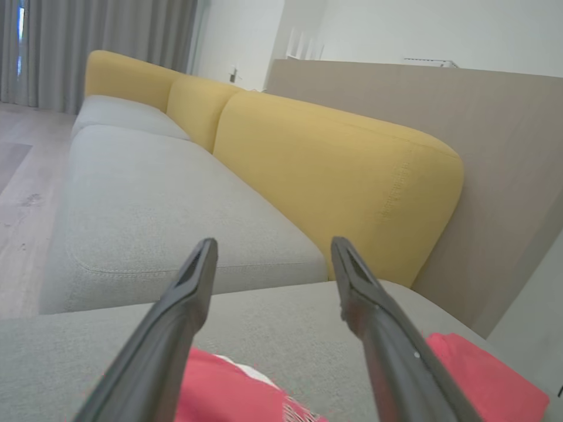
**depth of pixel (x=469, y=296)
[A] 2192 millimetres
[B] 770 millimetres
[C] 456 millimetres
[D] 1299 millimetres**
B

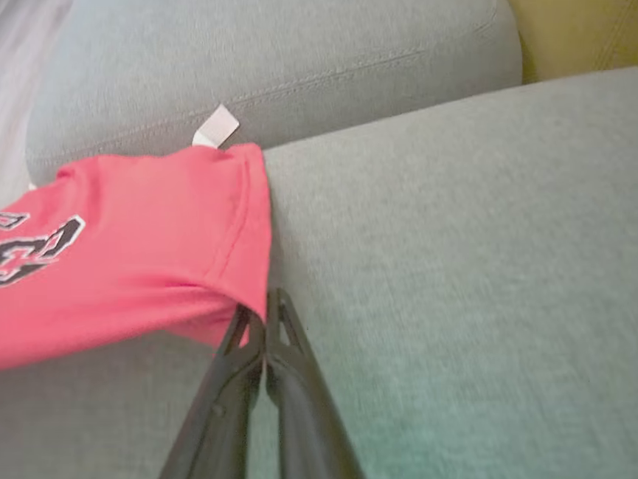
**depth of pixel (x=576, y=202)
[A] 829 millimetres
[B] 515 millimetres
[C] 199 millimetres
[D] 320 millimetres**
C

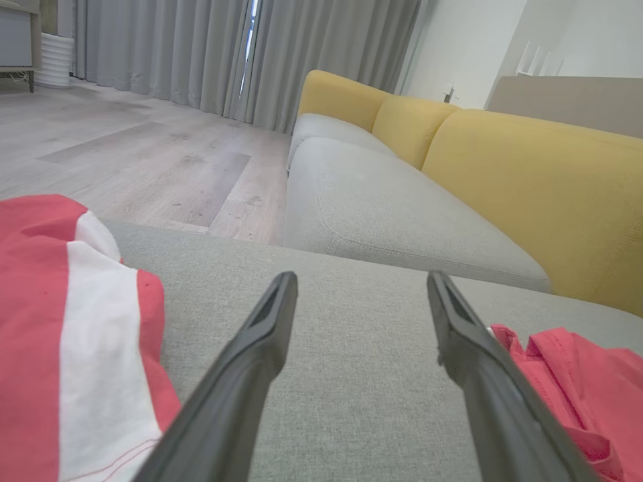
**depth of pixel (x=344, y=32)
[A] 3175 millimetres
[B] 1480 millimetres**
A

